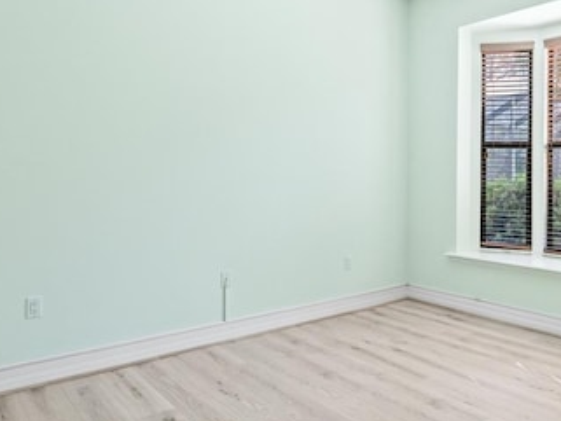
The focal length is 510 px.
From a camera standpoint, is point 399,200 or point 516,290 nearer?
point 516,290

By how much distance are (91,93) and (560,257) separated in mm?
3697

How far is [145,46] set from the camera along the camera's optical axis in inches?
132

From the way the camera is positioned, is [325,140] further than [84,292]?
Yes

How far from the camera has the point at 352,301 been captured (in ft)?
14.5

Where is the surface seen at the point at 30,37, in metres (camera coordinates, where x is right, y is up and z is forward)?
(-1.34, 0.96, 3.01)

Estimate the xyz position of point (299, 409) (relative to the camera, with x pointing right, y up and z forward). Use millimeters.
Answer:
(116, -986, 2641)

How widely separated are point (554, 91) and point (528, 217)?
1118 mm

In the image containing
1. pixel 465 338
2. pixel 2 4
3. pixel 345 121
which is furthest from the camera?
pixel 345 121

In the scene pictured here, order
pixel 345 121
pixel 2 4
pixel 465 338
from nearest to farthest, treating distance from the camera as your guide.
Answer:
1. pixel 2 4
2. pixel 465 338
3. pixel 345 121

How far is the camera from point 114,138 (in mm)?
3293

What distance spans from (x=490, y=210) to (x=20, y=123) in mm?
3623

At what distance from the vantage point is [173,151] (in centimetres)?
350

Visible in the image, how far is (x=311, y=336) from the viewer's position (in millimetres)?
3794

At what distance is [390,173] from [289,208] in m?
1.17

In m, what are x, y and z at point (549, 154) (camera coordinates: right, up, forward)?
(2.31, 0.47, 4.06)

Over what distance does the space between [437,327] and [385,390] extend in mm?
1236

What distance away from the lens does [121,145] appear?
10.9 ft

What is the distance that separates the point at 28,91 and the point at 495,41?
3.59 meters

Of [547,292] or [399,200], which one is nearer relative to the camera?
[547,292]

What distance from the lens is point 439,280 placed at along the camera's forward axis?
4501 millimetres

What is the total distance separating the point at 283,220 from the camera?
4020mm

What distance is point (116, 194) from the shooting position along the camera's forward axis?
333cm
